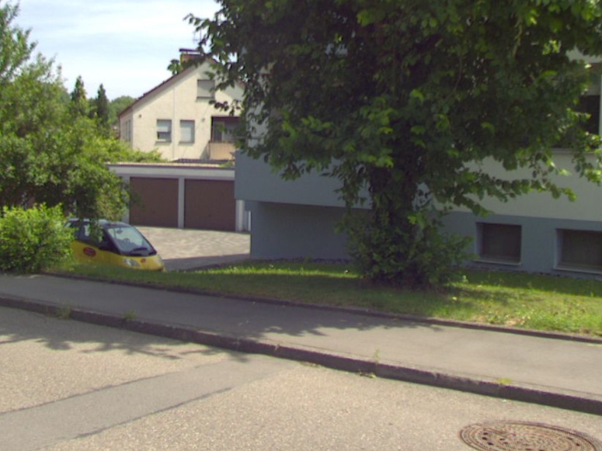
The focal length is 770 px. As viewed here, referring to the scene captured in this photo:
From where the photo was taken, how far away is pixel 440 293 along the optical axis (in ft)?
25.7

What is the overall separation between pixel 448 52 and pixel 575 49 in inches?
68.8

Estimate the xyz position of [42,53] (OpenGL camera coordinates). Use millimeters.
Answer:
(-5208, 3357, -14956)

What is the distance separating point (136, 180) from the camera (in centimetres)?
1611

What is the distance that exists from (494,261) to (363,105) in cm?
399

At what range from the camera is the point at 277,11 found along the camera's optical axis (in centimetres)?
939

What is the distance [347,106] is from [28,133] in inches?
263

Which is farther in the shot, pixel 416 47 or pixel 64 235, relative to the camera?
pixel 64 235

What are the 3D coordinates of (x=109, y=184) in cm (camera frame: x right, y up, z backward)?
(-349, 72, -1375)

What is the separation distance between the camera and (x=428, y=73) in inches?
346

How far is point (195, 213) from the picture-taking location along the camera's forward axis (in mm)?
31483

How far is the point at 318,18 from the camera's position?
10.5 metres

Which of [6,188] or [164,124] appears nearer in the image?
[6,188]

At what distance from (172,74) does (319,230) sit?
116 ft

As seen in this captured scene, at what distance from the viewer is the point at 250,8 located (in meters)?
9.39

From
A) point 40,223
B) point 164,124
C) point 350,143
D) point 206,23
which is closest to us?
point 350,143

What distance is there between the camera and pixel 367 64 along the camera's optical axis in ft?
32.1

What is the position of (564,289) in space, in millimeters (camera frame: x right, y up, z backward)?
(2810, -654, -8833)

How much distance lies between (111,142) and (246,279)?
21.2 feet

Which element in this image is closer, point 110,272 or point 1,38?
point 110,272

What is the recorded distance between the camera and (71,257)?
1130cm

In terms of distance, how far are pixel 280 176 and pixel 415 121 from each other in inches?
244

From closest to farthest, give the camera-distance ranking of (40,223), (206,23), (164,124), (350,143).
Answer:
(350,143) < (206,23) < (40,223) < (164,124)
